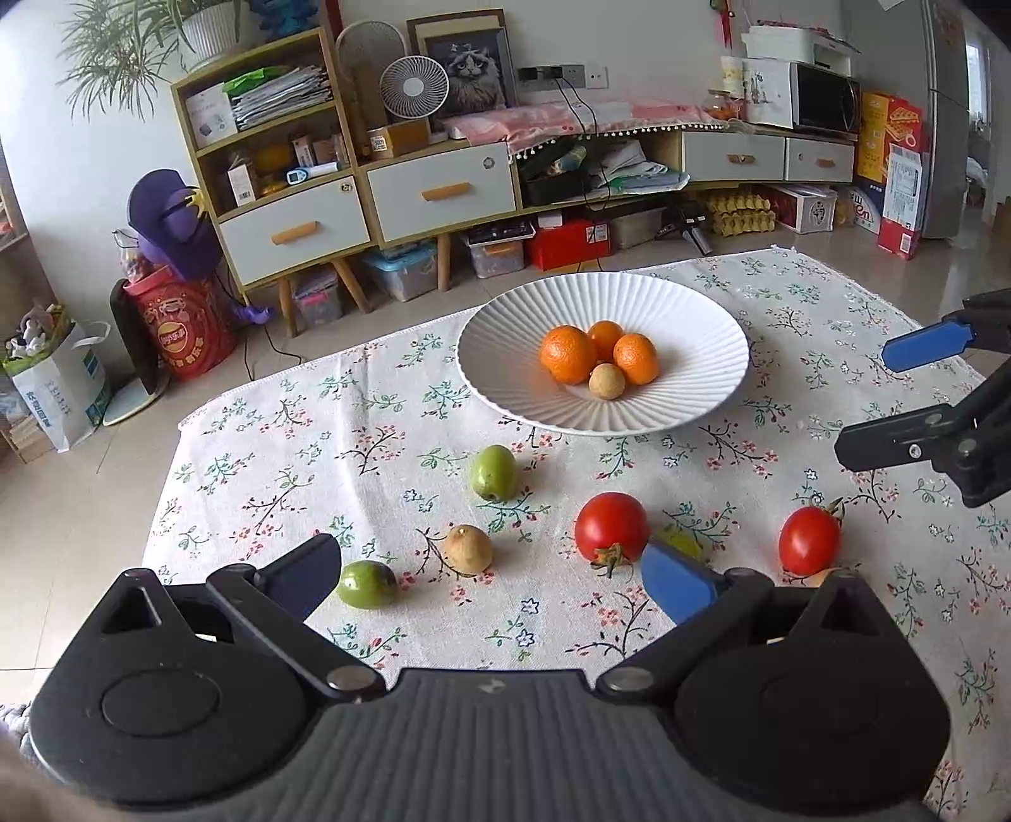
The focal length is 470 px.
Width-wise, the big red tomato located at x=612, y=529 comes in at 4 centimetres.
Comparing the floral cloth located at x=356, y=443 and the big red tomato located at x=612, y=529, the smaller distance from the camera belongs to the big red tomato.
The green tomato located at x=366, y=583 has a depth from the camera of 23 centimetres.
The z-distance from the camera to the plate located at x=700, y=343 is 32 centimetres.
